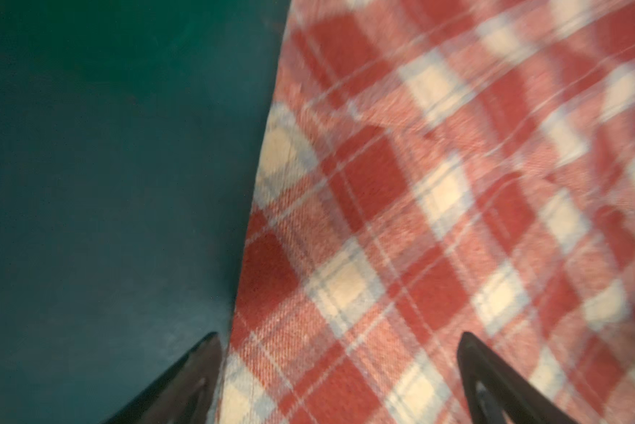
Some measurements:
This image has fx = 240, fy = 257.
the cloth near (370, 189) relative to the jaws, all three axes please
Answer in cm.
Right: 2.2 centimeters, up: 2.4 centimeters and forward: 9.8 centimeters
